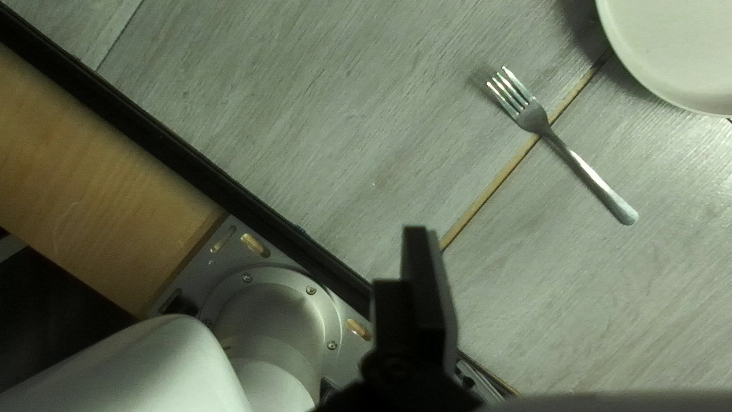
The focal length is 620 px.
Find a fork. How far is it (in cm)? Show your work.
Position in the image: (516, 98)
Endpoints: (494, 76), (630, 225)
Size in the image = sqrt((630 - 494)^2 + (225 - 76)^2) = 202 px
Actual size: about 17.6 cm
Depth = focal length * actual size / size in the image = 620 * 17.6 / 202 = 54.0 cm
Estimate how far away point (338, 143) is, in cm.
51.9
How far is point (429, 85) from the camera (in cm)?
50.7
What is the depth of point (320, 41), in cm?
49.6
